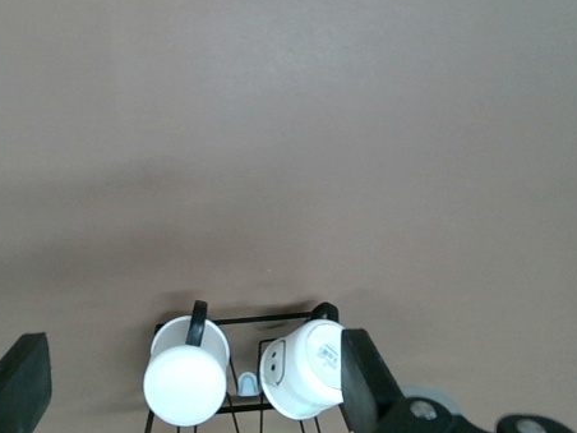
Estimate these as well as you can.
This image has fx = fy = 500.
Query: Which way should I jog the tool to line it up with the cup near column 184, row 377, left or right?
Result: left
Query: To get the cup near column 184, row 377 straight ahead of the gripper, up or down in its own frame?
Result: down
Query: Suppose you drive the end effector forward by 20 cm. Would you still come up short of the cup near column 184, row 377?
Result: yes
